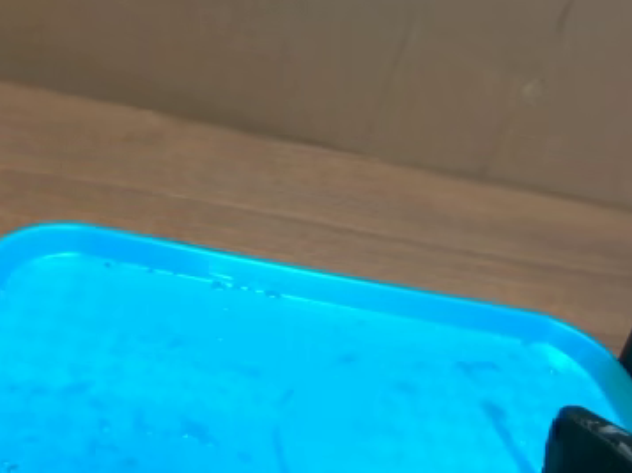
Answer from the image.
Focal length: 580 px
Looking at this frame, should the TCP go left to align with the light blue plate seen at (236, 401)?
yes

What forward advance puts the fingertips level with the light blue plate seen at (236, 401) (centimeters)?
15.8 centimeters

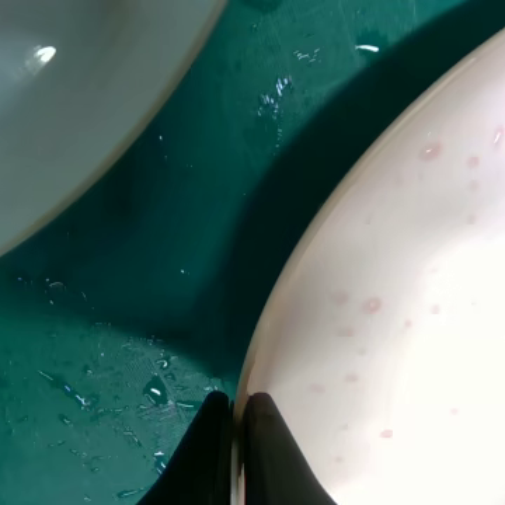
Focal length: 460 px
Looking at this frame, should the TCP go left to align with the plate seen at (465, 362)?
no

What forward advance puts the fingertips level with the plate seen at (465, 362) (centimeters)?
1.6 centimeters

